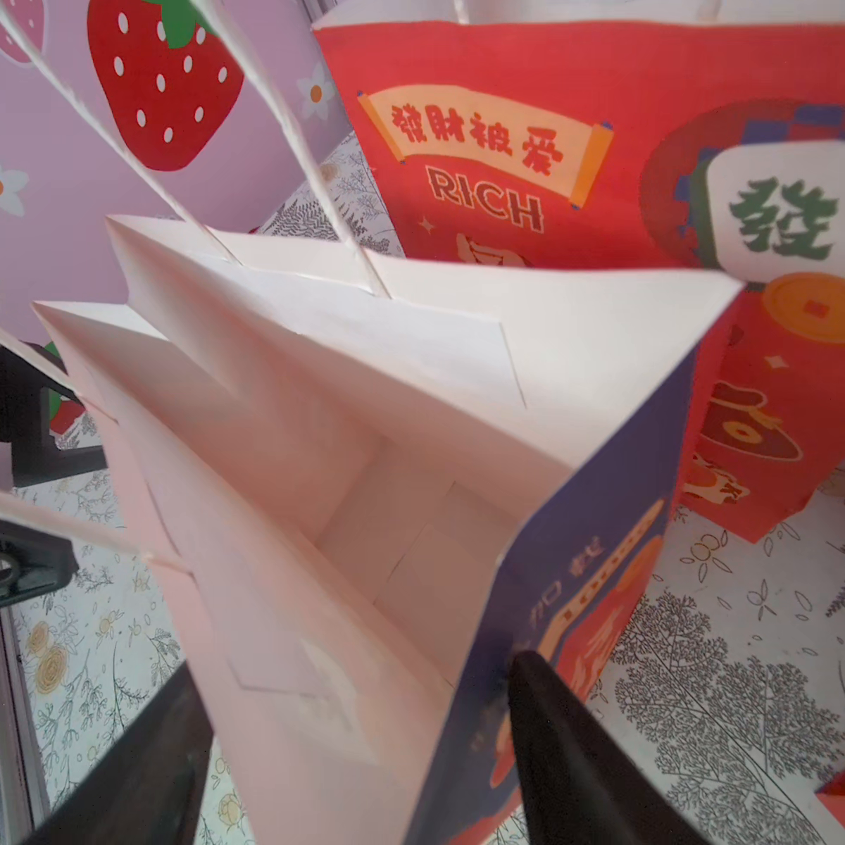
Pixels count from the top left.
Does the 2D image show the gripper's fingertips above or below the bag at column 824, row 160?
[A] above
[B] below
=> B
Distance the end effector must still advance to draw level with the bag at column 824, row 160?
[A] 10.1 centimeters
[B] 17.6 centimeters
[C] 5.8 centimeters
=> C
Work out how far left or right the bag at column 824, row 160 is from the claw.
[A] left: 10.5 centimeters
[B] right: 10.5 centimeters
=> B
